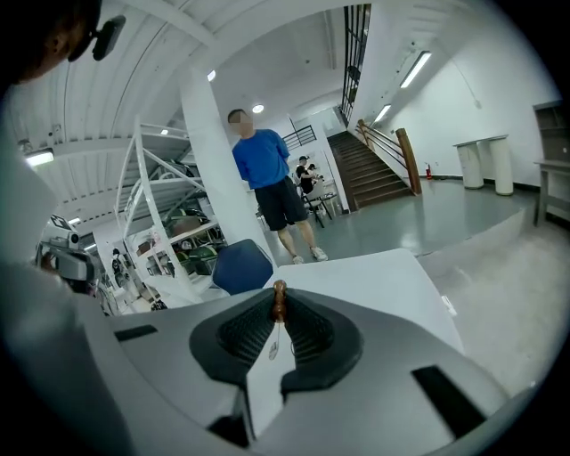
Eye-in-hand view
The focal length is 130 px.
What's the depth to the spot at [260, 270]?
896 mm
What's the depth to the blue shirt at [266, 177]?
1089 mm
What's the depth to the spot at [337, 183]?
2422 mm
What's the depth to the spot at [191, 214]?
1115 mm
